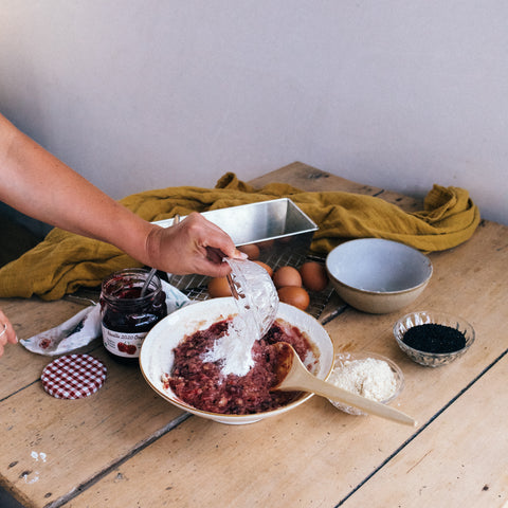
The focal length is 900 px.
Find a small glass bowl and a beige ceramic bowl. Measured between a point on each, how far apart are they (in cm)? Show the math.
Small glass bowl: at (437, 321), depth ~ 125.3 cm
Beige ceramic bowl: at (203, 321), depth ~ 120.0 cm
Gap across the image ~ 32.3 cm
Depth gap = 125.3 - 120.0 = 5.3 cm
Distance = sqrt(gap across the image**2 + depth gap**2) = sqrt(32.3**2 + 5.3**2) = 32.7 cm
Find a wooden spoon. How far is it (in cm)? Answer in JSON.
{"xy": [319, 386], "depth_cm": 104.6}
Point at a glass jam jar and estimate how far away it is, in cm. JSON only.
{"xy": [129, 311], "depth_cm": 115.0}
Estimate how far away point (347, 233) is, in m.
1.41
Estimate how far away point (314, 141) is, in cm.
182.0
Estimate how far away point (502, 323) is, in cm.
127.4
